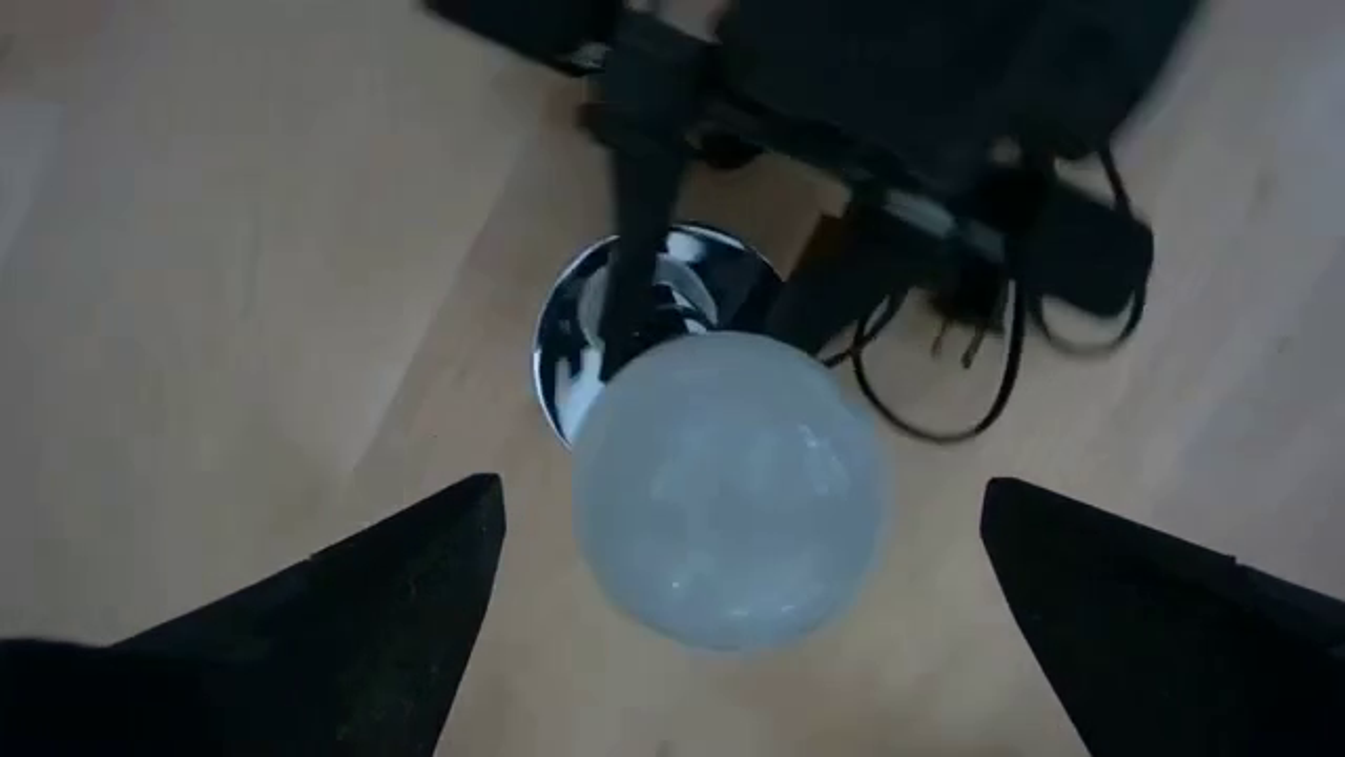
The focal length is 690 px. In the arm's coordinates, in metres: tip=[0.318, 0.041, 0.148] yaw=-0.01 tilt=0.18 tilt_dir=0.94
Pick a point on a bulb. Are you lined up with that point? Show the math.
Bulb: pixel (730, 455)
Where the gripper would land: (661, 340)
Error right in the picture ≈ 0.002 m
Error up in the picture ≈ -0.001 m
Picture right, in the arm's axes = (cos(yaw), sin(yaw)) = (cos(-0.01), sin(-0.01)) = (1.000, -0.010)
Picture up, in the arm's axes = (-sin(yaw), cos(yaw)) = (0.010, 1.000)
Move = error right × picture right + error up × picture up = 0.002 × (1.000, -0.010) + (-0.001) × (0.010, 1.000) = (0.002, -0.001) m
Goal = tip + move = (0.318, 0.041) + (0.002, -0.001) = (0.320, 0.040) m
Distance to move = √(0.002² + (-0.001)²) = 0.002 m
Lined up (within 0.02 m)? 0.002 < 0.02, so yes
